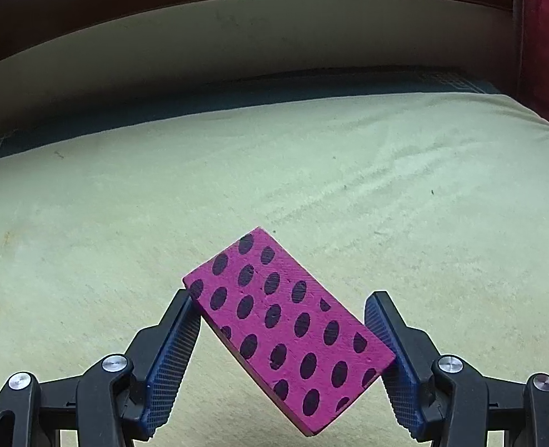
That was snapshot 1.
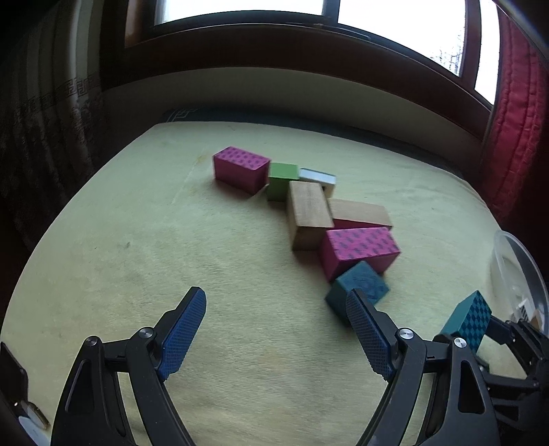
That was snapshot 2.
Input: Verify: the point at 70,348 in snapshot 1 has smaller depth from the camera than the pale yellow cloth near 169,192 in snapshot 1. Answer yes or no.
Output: Yes
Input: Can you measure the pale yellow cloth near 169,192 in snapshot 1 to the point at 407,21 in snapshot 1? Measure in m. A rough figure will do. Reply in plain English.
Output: The distance separating the pale yellow cloth near 169,192 in snapshot 1 and the point at 407,21 in snapshot 1 is roughly 0.41 m.
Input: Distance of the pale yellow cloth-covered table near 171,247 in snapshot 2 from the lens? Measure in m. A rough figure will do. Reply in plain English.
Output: The pale yellow cloth-covered table near 171,247 in snapshot 2 lies at roughly 0.16 m from the camera.
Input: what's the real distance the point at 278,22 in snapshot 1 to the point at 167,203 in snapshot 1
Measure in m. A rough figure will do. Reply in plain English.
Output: As the crow flies, the point at 278,22 in snapshot 1 to the point at 167,203 in snapshot 1 is 0.30 m.
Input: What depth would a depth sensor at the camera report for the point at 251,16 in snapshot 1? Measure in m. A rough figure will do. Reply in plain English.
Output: Relative to the camera, the point at 251,16 in snapshot 1 sits at a depth of 0.37 m.
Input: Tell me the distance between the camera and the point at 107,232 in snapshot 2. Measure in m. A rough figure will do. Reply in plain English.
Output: The image puts the point at 107,232 in snapshot 2 at a depth of 0.16 m.
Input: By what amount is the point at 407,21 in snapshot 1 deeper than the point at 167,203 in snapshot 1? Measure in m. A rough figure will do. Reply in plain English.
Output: The extra depth of the point at 407,21 in snapshot 1 over the point at 167,203 in snapshot 1 is 0.17 m.
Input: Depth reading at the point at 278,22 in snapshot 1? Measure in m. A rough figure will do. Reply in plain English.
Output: The point at 278,22 in snapshot 1 sits 0.39 m from the camera.
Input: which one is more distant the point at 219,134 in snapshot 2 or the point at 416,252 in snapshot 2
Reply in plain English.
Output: Comparing the point at 219,134 in snapshot 2 with the point at 416,252 in snapshot 2, the object at greater depth is the point at 219,134 in snapshot 2.
